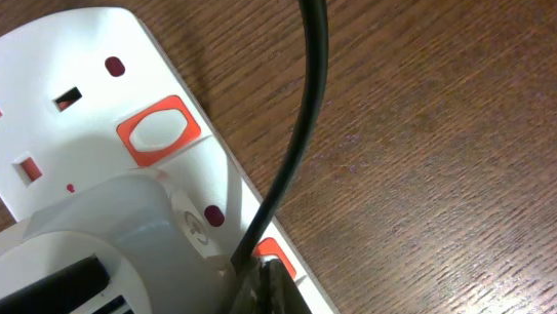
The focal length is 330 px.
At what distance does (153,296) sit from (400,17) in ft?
0.404

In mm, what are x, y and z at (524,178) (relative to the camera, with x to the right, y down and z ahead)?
(93, 8, 128)

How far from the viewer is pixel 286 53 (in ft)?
0.412

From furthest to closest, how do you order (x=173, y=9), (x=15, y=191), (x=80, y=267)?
(x=173, y=9)
(x=15, y=191)
(x=80, y=267)

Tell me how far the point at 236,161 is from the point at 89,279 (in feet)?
0.222

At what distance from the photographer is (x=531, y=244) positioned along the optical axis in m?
0.128

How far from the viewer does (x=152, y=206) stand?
0.250 ft

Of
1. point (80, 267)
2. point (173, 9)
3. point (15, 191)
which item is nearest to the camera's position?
point (80, 267)

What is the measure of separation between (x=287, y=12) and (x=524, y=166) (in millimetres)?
107

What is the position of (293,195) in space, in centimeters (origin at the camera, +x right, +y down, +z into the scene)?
(0.6, 1.4, 12.6)

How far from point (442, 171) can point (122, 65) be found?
119 millimetres

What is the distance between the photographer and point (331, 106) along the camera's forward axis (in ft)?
0.413

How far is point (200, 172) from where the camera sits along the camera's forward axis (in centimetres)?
10.3

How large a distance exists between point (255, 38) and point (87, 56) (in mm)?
58

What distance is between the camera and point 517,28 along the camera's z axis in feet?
0.417

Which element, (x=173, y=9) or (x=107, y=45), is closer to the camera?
(x=107, y=45)

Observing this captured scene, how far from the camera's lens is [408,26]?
126 mm

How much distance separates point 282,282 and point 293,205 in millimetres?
52

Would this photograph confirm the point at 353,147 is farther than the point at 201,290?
Yes

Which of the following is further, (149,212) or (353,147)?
(353,147)

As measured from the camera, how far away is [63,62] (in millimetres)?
99

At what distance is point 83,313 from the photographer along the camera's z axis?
6.6cm

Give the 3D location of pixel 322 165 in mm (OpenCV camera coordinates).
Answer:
(16, 3, 126)
